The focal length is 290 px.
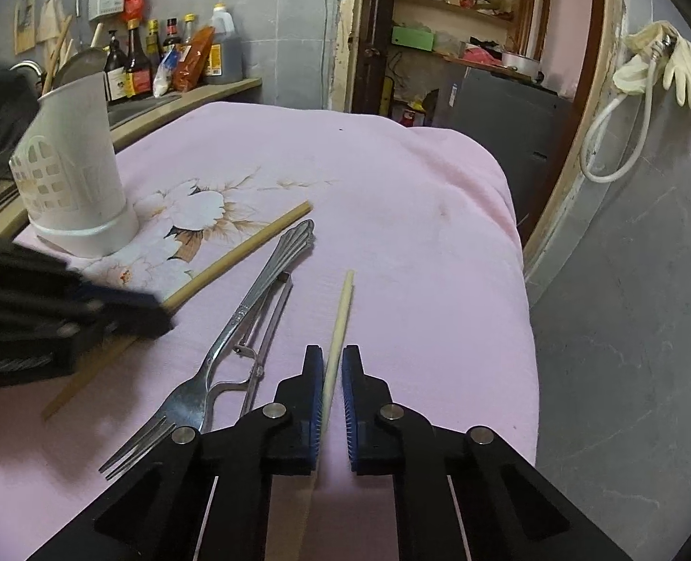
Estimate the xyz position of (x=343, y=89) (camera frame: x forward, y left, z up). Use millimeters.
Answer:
(659, -1, 505)

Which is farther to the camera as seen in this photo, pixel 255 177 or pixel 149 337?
pixel 255 177

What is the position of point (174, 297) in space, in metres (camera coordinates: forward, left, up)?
(0.146, 0.096, -0.010)

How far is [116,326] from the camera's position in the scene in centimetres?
10.4

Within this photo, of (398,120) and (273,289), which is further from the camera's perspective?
(398,120)

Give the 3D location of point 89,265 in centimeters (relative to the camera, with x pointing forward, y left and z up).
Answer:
(15.2, 18.4, 1.1)

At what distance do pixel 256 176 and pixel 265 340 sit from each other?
0.165 m

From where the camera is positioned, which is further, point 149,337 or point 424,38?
point 424,38

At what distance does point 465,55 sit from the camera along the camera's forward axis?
119.4 centimetres

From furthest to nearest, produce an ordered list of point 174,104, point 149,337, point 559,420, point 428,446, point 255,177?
point 559,420
point 174,104
point 255,177
point 149,337
point 428,446

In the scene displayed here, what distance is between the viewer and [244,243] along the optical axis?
0.181 metres

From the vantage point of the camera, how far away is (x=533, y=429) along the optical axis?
11.1 centimetres

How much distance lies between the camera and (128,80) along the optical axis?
19.40 inches

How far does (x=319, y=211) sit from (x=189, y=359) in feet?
0.453

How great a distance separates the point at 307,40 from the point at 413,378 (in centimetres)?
80.6

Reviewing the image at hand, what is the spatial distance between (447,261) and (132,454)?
0.207m

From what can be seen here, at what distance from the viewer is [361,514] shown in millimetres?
85

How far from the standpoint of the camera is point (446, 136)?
326 mm

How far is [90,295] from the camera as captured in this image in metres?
0.100

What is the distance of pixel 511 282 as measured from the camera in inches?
7.06

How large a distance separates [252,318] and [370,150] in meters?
0.226

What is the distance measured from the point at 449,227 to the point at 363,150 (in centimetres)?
14.1

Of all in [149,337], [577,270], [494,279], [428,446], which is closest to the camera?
[428,446]
